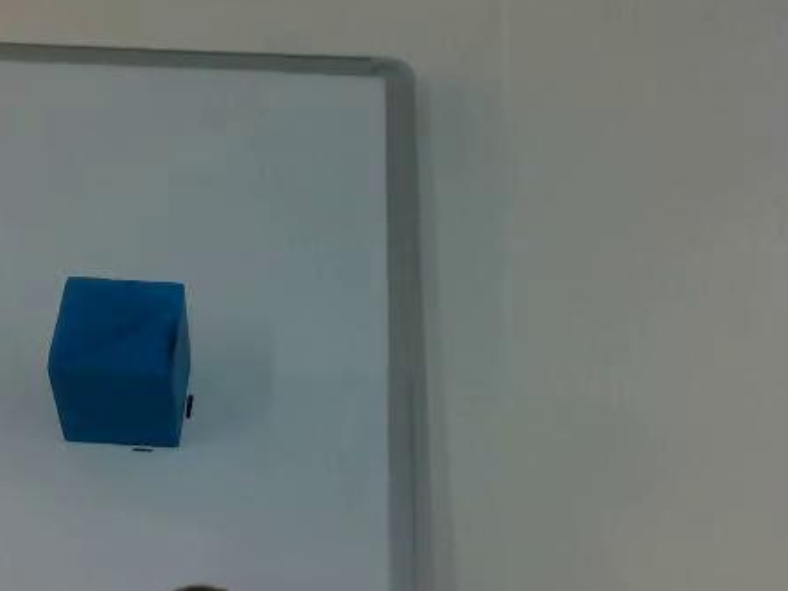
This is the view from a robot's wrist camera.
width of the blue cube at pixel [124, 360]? 5.8 centimeters
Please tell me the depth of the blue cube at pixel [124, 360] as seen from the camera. It's 42.7 centimeters away.
